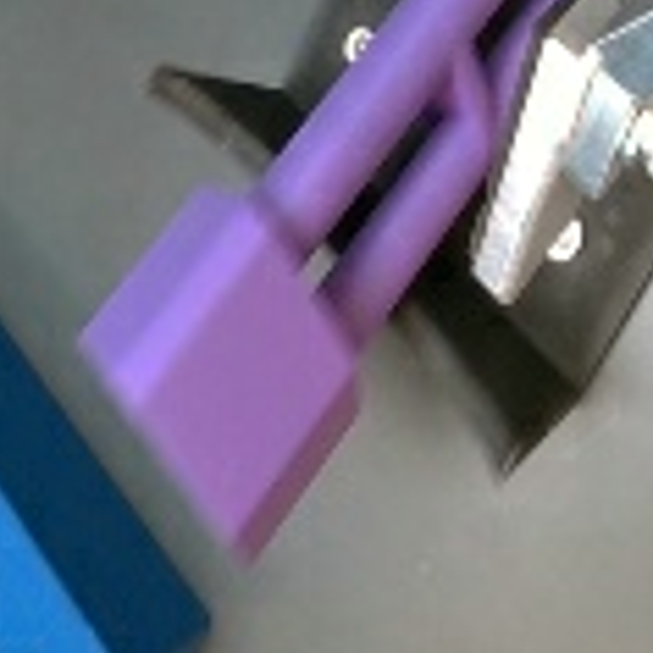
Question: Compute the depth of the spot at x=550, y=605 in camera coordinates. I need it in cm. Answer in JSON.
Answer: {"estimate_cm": 27.0}

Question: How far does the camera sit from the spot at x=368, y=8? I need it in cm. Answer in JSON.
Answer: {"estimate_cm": 27.3}

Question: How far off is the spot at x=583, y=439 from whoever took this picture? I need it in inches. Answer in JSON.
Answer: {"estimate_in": 10.3}

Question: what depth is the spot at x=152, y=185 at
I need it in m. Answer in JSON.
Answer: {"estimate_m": 0.326}

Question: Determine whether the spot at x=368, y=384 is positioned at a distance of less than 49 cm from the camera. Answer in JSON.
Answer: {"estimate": true}

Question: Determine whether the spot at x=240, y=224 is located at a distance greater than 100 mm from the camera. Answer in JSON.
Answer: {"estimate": true}

